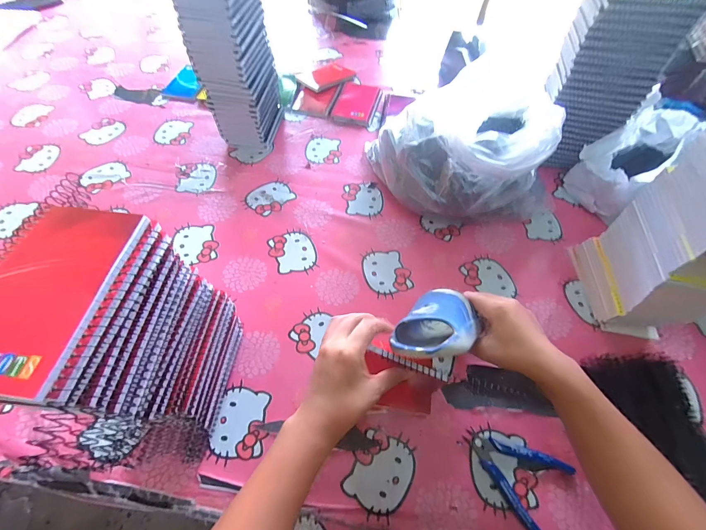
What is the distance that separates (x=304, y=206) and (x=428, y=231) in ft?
0.738

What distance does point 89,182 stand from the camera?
0.610m

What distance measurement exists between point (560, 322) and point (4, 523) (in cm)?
164.3

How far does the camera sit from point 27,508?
1028 mm

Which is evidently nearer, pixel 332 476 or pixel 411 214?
pixel 332 476

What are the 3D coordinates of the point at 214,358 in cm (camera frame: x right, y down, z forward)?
(-15.5, 10.5, 36.8)

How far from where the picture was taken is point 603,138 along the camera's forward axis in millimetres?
570

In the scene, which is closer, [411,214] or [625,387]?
[625,387]

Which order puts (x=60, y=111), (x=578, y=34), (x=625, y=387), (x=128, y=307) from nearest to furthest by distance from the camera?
(x=128, y=307) < (x=625, y=387) < (x=578, y=34) < (x=60, y=111)

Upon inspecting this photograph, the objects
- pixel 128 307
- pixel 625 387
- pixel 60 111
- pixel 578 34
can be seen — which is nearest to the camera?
pixel 128 307

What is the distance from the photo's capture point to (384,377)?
13.24 inches

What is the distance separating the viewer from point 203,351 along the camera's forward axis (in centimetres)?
35.0

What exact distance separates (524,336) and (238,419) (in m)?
0.349

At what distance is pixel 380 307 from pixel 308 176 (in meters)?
0.303

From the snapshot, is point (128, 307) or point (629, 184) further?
point (629, 184)

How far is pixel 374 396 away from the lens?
1.031ft

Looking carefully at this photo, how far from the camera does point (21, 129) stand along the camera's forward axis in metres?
0.689

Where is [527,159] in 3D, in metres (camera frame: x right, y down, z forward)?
(0.237, -0.143, 0.445)

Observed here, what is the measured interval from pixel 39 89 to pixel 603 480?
48.86 inches

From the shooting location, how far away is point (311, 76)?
800 millimetres

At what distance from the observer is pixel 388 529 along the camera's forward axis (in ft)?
1.150

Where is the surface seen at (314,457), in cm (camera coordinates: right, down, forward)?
(-3.3, 16.5, 28.0)

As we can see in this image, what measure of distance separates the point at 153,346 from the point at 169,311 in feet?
0.101
